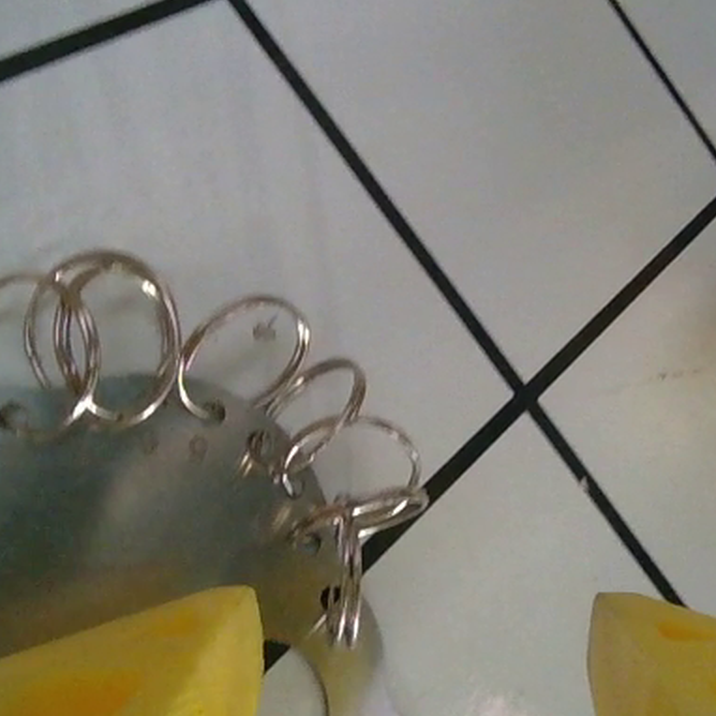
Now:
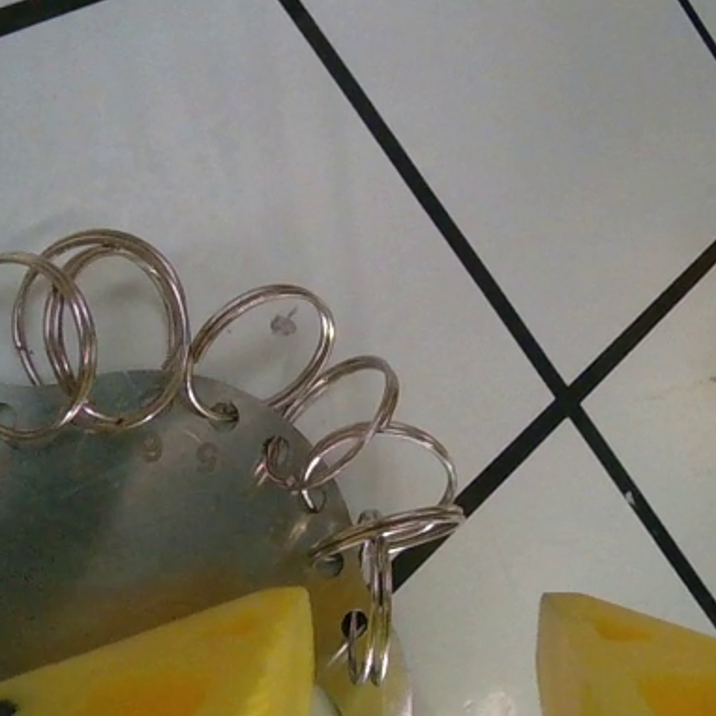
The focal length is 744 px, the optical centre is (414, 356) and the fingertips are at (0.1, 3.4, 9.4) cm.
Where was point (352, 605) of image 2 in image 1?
[329, 581]
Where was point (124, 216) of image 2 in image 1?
[120, 236]
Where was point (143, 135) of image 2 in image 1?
[135, 163]
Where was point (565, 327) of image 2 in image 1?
[522, 328]
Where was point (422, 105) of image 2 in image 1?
[387, 129]
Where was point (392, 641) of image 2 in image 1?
[363, 613]
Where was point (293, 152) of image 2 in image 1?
[270, 175]
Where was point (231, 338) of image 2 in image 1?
[218, 344]
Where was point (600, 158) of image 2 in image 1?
[555, 173]
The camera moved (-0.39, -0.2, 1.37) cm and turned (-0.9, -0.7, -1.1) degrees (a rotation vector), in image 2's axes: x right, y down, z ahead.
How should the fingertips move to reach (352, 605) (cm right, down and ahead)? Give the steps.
Match in image 1: (329, 581)
Lens distortion: small
With the camera's turn undone = (329, 581) rotated by (0.9, 0.7, 1.1) degrees = (334, 566)
Disparity in y = 566 − 605 = -39 px
Pixels from centre = 566 − 356 = 210 px
Depth = (focal length × move down − pixels from centre × move ahead) ÷ disparity = (744 × (-0.2) − 210 × 1.37) ÷ (-39) = (-148.8 − 287.7) ÷ (-39) = -436.5 ÷ (-39) = 11.2 cm
Right of the camera = (x − centre x) × depth ÷ focal length = (352 − 414) × 11.2 ÷ 744 = -0.9 cm
Down from the camera = (y − centre y) × depth ÷ focal length = (605 − 356) × 11.2 ÷ 744 = 3.7 cm
Offset = (right, down, depth) − fingertips = (-0.9, 3.7, 11.2) − (0.1, 3.4, 9.4) = (-1.0, 0.3, 1.8) cm
Between the fingers? maybe
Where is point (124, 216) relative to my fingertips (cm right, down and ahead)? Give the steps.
Match in image 1: (120, 236)
Lens distortion: small
With the camera's turn undone = (120, 236) rotated by (0.9, 0.7, 1.1) degrees = (132, 219)
Disparity in x = 132 − 124 = 8 px, too small to triangulate
Estimated depth ≈ 10.8 cm
Right of the camera = (x − centre x) × depth ÷ focal length = (124 − 414) × 10.8 ÷ 744 = -4.2 cm
Down from the camera = (y − centre y) × depth ÷ focal length = (216 − 356) × 10.8 ÷ 744 = -2.0 cm
Offset = (right, down, depth) − fingertips = (-4.2, -2.0, 10.8) − (0.1, 3.4, 9.4) = (-4.3, -5.4, 1.4) cm
Between the fingers? no
